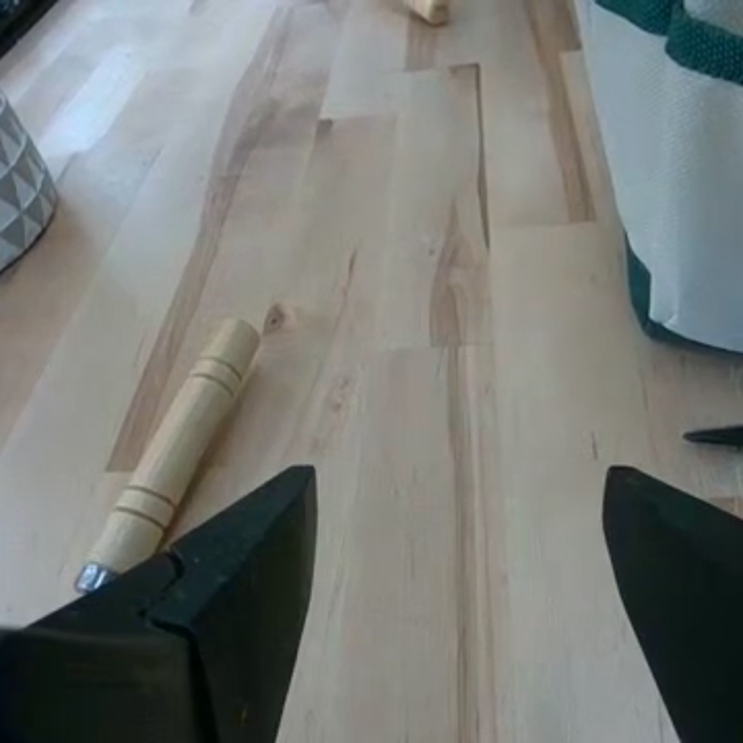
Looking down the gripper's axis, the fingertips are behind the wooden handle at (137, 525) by 6.9 centimetres.
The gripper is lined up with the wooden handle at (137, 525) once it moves 8.6 centimetres to the left and 5.0 centimetres down.
